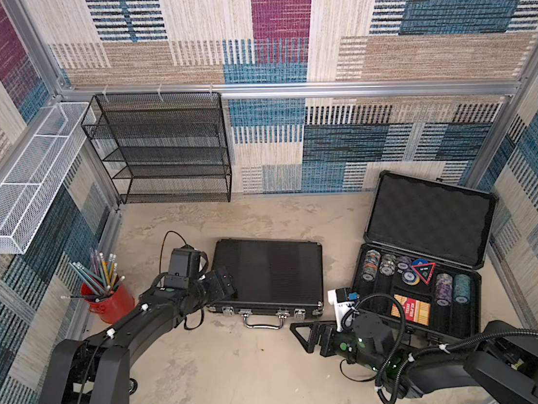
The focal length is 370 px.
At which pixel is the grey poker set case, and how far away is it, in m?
(422, 252), 1.012 m
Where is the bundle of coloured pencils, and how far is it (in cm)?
(101, 277), 89.9 cm
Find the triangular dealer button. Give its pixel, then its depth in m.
(424, 271), 1.000 m
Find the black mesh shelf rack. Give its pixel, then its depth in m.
(155, 147), 1.116 m
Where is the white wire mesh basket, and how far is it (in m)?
(10, 221), 0.717 m
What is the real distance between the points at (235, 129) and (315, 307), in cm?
55.9
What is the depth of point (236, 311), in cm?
93.3
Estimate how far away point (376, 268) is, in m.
1.01
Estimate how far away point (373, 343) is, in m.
0.68
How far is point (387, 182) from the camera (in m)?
1.07
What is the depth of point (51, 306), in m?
0.92
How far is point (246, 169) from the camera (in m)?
1.19
